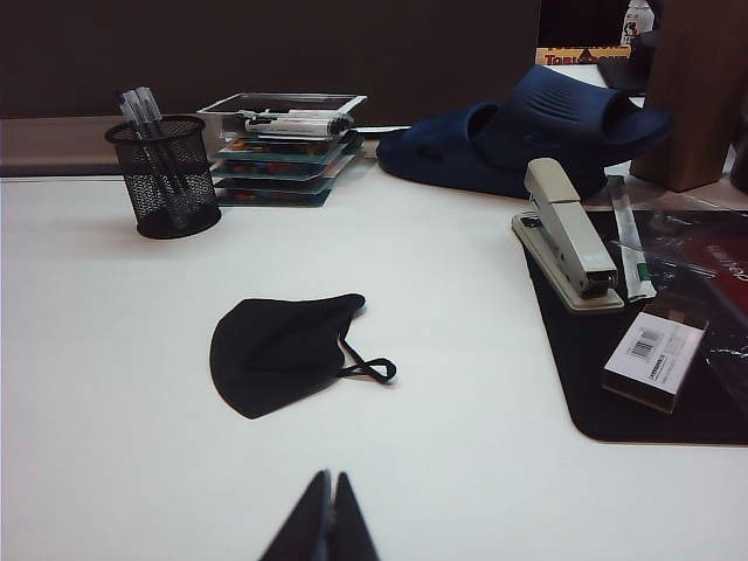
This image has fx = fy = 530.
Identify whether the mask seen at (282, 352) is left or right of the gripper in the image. left
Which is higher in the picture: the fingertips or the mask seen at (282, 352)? the mask seen at (282, 352)
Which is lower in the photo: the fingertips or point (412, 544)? point (412, 544)
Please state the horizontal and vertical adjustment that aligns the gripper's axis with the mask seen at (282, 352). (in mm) left: 62, then down: 148
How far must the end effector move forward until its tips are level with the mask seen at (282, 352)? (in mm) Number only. 216
